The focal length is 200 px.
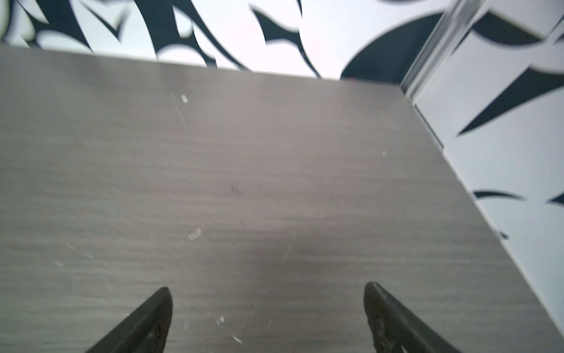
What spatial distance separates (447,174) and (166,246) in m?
0.368

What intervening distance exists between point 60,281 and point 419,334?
24.2cm

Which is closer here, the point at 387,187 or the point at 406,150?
the point at 387,187

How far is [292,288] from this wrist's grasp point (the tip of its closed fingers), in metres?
0.091

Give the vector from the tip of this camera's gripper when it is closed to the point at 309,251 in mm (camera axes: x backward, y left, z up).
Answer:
(-100, -39, -17)

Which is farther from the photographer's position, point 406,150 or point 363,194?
point 406,150

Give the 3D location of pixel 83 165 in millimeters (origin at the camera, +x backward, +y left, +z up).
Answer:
(-225, 214, 14)

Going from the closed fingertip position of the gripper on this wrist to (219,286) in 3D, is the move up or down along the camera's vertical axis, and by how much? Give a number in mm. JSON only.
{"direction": "down", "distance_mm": 37}

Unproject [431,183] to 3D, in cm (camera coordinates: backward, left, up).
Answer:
(-26.7, -21.8, -0.8)

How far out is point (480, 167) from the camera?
300 mm

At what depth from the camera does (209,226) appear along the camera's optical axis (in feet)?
0.652

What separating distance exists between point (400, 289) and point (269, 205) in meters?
0.145

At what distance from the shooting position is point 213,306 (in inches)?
6.31

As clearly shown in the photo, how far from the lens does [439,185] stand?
266mm

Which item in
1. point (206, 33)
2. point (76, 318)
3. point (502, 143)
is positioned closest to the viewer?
point (76, 318)

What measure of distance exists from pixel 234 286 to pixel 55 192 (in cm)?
20.7

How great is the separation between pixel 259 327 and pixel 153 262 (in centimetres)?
10.5

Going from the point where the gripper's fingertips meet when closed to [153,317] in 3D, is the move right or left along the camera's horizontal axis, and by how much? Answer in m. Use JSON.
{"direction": "left", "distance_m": 0.043}

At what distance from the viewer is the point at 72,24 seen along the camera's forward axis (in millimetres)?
361

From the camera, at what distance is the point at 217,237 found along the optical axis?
19.3 cm

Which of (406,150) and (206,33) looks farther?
(206,33)

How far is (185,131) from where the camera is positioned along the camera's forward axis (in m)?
0.272

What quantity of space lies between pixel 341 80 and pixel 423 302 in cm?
38.2

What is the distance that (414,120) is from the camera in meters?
0.354

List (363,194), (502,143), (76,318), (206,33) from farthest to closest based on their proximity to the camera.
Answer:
(206,33) > (502,143) > (363,194) > (76,318)

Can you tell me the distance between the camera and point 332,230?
0.209 meters

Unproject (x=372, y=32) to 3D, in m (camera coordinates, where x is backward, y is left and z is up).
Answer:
(-0.375, -0.194, 0.259)
